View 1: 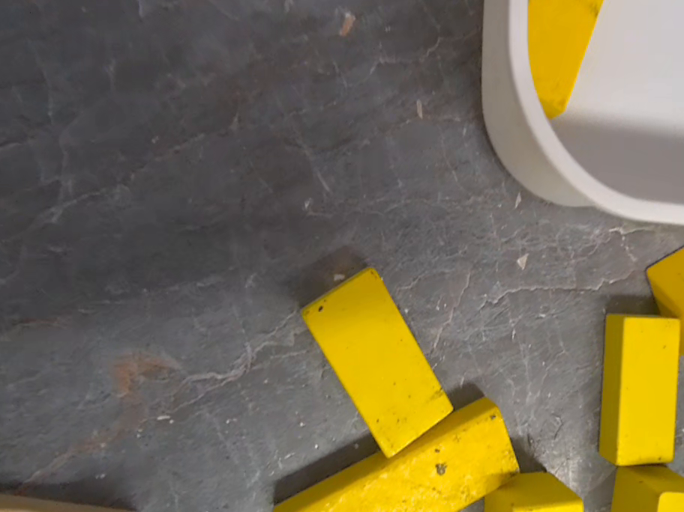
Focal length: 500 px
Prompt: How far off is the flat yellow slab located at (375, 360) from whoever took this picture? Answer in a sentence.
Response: The flat yellow slab located at (375, 360) sits 0.186 meters from the camera.

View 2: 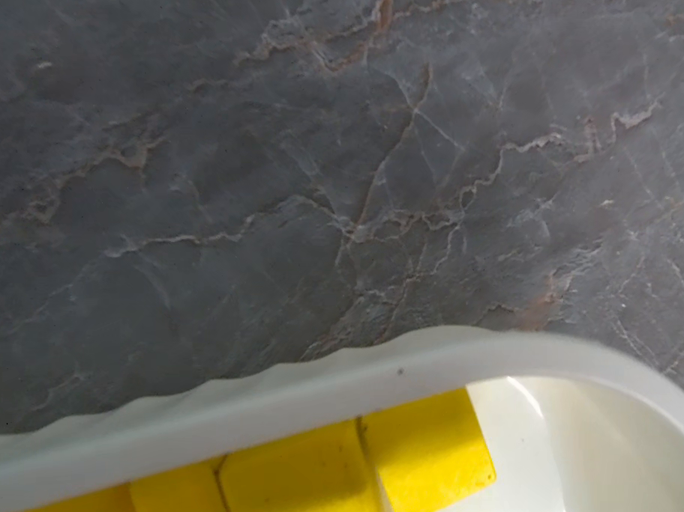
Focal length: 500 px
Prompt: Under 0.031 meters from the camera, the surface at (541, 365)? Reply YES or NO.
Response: NO

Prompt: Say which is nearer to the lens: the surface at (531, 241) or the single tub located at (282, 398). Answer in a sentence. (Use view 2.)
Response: Of the surface at (531, 241) and the single tub located at (282, 398), the one in front from the camera's view is the single tub located at (282, 398).

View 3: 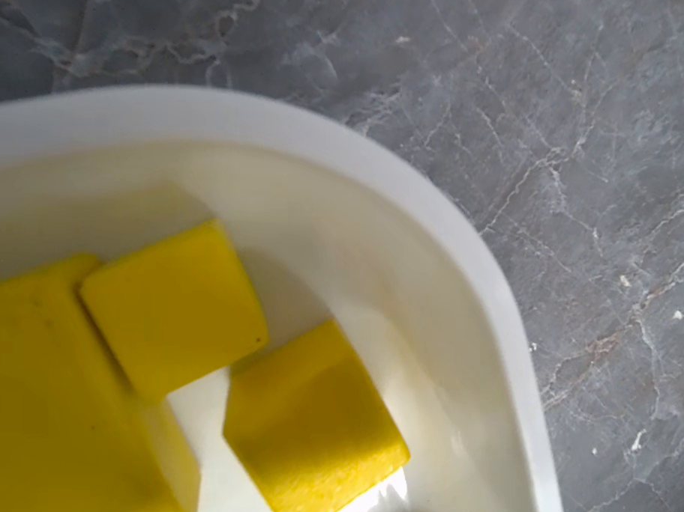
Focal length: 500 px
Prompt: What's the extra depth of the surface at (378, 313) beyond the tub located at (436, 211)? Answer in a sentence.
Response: The depth gap between the tub located at (436, 211) and the farther surface at (378, 313) is 0.063 meters.

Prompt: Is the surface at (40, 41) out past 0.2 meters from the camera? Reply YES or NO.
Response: NO

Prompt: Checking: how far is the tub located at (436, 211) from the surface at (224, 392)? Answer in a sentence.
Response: The estimated distance from the surface at (224, 392) to the tub located at (436, 211) is 0.083 meters.

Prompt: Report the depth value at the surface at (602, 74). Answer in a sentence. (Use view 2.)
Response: Looking through the camera, the surface at (602, 74) is about 0.131 meters away.

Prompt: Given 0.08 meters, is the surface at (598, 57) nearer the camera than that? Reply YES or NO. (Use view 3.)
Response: NO

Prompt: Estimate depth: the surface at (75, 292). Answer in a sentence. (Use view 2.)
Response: The depth of the surface at (75, 292) is 0.138 meters.

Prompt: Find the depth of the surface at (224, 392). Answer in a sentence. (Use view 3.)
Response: Along the camera's viewing axis, the surface at (224, 392) is 0.133 meters out.

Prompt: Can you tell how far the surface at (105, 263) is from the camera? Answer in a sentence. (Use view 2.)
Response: From where the picture was taken, the surface at (105, 263) is about 0.138 meters away.

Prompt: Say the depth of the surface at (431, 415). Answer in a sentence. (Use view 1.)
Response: The z-distance from the camera to the surface at (431, 415) is 0.187 meters.

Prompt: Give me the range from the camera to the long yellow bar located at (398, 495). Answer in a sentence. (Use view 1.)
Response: Along the camera's viewing axis, the long yellow bar located at (398, 495) is 0.186 meters out.

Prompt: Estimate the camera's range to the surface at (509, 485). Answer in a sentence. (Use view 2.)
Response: The surface at (509, 485) is at a depth of 0.136 meters.

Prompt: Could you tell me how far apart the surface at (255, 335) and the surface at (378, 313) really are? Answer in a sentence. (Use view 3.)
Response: The segment joining the surface at (255, 335) and the surface at (378, 313) has a length of 0.039 meters.

